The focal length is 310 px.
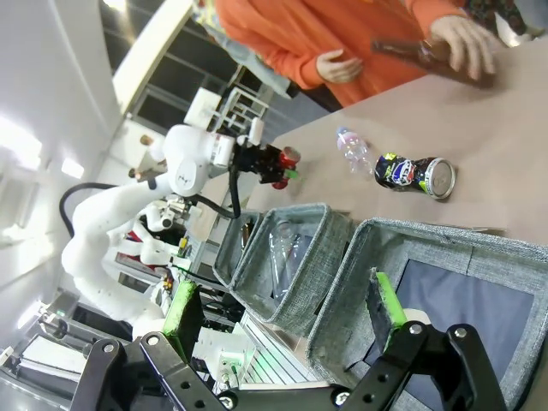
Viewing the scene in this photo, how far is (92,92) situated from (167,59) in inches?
70.70

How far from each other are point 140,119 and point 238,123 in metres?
1.831

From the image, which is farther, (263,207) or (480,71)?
(263,207)

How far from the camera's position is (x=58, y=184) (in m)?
3.324

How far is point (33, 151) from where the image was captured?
95.48 inches

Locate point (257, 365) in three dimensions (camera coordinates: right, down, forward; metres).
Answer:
(-0.057, 0.500, 0.943)

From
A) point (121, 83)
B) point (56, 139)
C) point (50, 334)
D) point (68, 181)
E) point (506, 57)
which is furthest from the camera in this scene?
point (121, 83)

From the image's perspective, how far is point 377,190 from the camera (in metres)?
0.556

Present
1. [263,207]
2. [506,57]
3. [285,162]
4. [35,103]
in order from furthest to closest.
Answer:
[35,103]
[263,207]
[285,162]
[506,57]

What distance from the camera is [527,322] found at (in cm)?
22.5

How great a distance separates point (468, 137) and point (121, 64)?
5.028 m

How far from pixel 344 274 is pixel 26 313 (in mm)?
4753

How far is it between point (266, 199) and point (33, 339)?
4730 millimetres

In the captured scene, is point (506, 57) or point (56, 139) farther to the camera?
point (56, 139)

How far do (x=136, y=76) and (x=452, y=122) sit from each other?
4.915 metres

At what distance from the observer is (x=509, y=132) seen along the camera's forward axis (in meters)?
0.328

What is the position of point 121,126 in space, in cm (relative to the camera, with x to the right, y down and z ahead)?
(-261.5, -146.9, 476.7)

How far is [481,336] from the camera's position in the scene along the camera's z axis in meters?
0.270

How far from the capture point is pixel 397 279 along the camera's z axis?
41.7 centimetres

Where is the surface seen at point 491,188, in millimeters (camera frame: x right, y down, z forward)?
(279, -30, 334)

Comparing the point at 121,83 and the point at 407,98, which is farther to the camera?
the point at 121,83

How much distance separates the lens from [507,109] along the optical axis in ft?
1.107

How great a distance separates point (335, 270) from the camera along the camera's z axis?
19.28 inches
